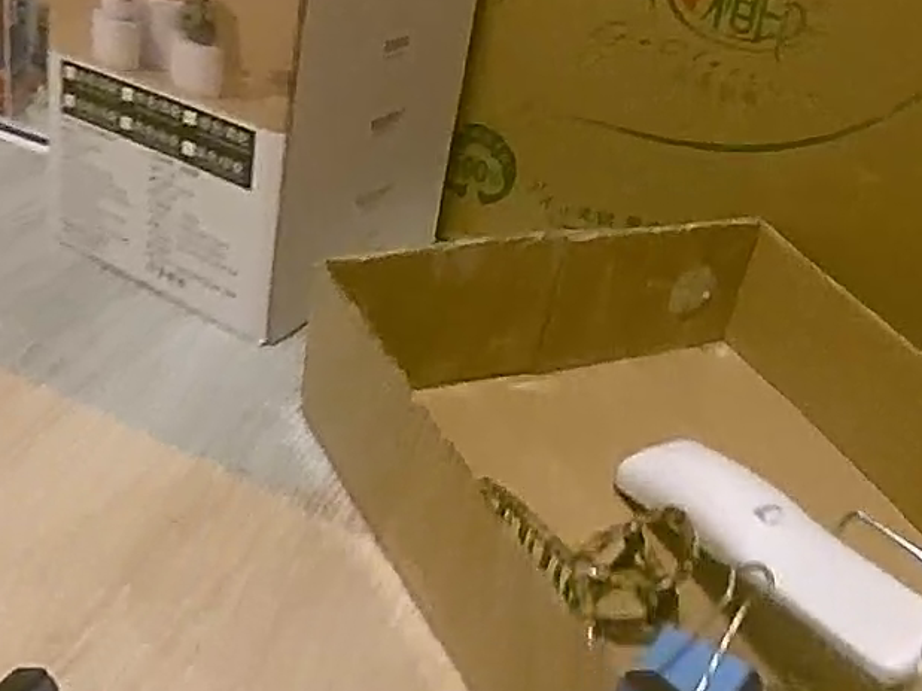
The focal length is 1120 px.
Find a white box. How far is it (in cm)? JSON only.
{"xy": [258, 8], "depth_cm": 37.2}
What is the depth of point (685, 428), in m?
0.429
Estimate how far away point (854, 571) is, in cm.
31.4
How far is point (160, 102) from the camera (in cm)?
41.8
